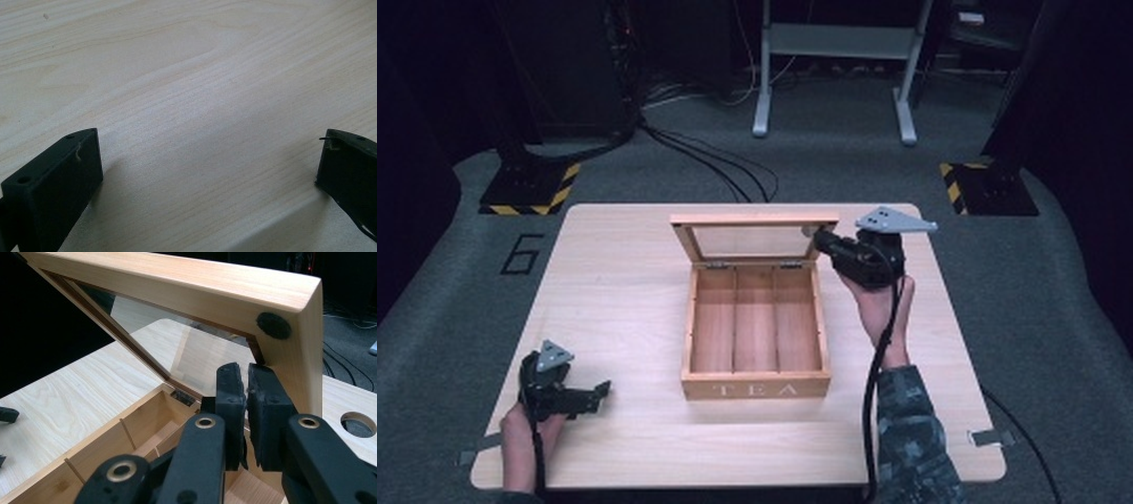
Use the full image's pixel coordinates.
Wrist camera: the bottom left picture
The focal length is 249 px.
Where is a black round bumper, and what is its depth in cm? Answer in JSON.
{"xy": [273, 325], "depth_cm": 7.8}
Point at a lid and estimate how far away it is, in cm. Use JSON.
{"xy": [169, 282], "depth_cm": 9.1}
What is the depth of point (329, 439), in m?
0.062
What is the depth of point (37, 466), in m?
0.352
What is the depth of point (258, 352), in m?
0.097
